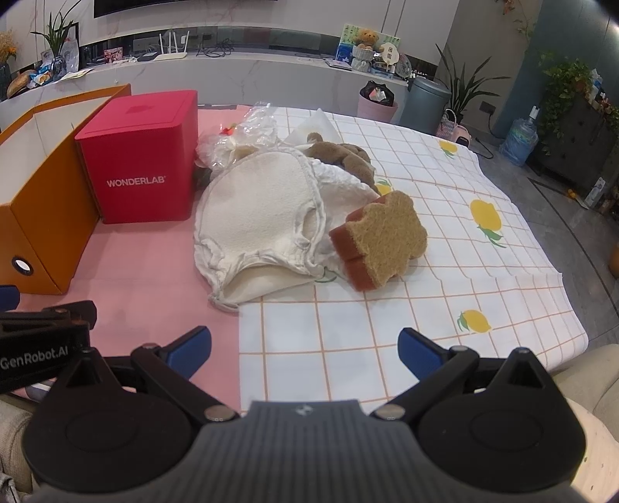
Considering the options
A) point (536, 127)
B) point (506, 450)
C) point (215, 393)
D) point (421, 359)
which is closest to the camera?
point (506, 450)

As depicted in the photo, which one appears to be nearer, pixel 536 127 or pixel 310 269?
pixel 310 269

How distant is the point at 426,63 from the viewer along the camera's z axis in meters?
1.570

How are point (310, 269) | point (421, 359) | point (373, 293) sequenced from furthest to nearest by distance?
point (373, 293) > point (310, 269) > point (421, 359)

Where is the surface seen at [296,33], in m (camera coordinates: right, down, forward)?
(-0.059, -1.443, 1.418)

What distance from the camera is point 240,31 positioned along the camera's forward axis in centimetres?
135.7

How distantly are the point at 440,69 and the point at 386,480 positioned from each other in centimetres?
232.1

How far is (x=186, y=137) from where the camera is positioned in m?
0.256

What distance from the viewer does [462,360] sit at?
0.079m

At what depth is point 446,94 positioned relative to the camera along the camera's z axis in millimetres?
1317

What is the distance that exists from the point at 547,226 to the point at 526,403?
201.9cm

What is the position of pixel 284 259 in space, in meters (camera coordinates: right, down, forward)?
(-0.017, -0.001, 0.233)

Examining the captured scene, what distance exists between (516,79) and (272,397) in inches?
108.05

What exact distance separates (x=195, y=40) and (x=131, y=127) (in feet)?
5.687

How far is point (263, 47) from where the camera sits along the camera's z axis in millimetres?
1473

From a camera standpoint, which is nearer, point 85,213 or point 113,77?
point 85,213

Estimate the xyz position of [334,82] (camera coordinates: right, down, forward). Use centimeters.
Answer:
(16.8, -104.2, 146.5)

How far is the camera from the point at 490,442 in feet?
0.134

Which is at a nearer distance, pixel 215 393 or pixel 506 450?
pixel 506 450

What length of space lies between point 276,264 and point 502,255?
35.1 cm

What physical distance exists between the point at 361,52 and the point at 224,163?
65.72 inches

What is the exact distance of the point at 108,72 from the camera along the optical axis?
1158mm

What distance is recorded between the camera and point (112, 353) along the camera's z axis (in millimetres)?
193
